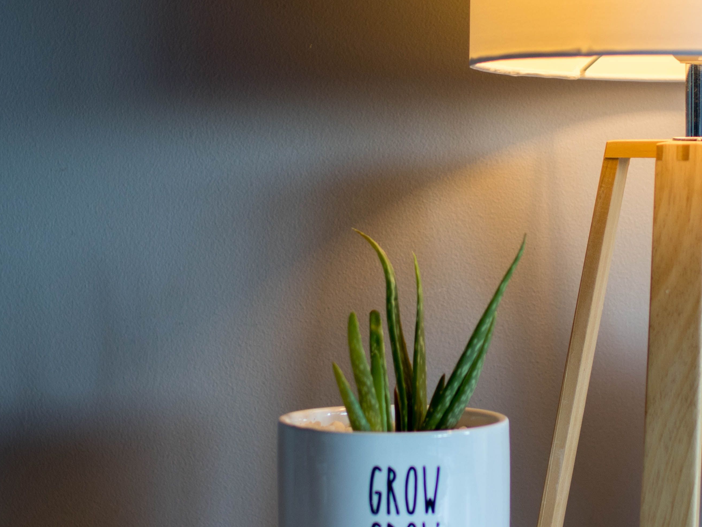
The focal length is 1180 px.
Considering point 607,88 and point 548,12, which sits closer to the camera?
point 548,12

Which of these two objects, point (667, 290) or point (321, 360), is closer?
point (667, 290)

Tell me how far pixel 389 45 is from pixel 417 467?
408 millimetres

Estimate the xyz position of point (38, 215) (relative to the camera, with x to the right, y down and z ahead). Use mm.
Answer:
(-267, -43, 1056)

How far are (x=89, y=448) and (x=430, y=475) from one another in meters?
0.42

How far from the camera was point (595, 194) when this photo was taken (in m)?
1.00

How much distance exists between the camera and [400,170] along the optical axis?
103cm

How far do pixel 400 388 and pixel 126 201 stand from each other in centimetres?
34

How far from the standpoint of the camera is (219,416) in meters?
1.06

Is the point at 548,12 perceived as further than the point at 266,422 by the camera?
No

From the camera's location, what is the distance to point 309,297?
1041 mm

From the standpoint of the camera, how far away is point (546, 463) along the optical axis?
40.9 inches

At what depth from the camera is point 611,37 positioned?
71 cm

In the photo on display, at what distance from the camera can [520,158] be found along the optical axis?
1.02 meters

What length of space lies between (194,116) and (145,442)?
286 mm

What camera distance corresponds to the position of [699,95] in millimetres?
851

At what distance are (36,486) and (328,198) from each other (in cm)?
36

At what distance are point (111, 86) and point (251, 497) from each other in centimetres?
38

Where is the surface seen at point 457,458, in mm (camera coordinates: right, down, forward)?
(69, 125, 767)

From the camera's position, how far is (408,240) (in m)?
1.03

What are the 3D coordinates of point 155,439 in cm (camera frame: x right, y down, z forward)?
(-17, 15, 107)
